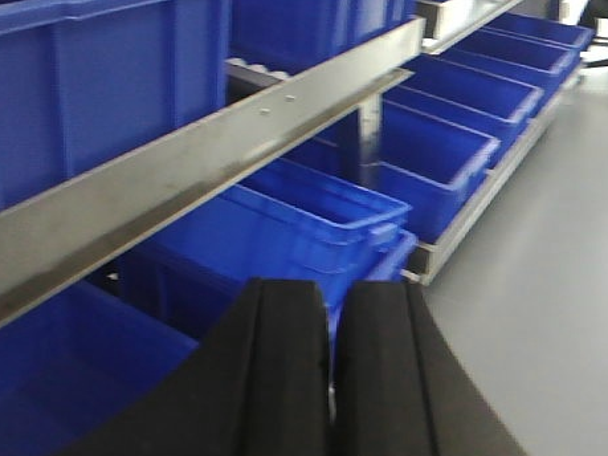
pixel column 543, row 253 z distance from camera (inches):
77.6
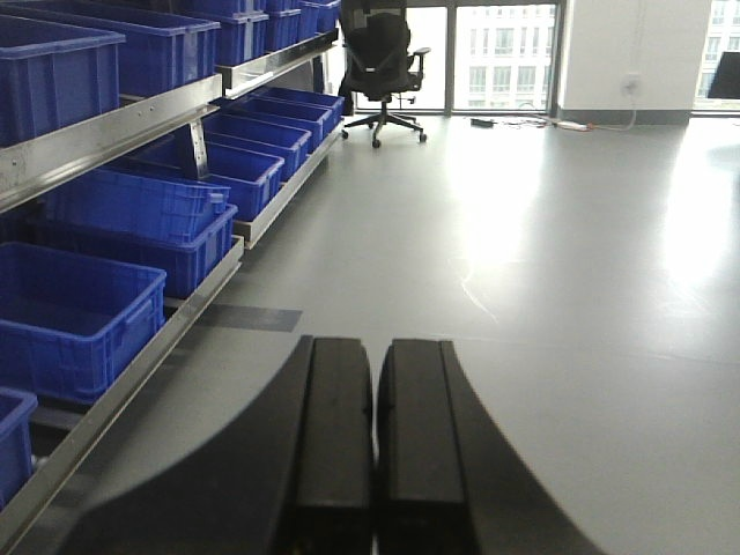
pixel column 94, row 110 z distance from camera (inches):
42.4
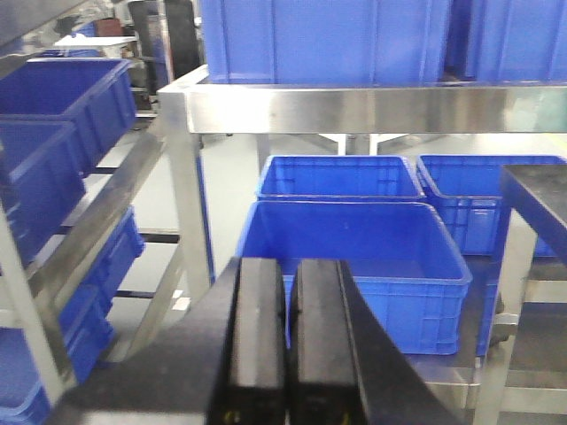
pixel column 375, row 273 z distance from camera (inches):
39.5
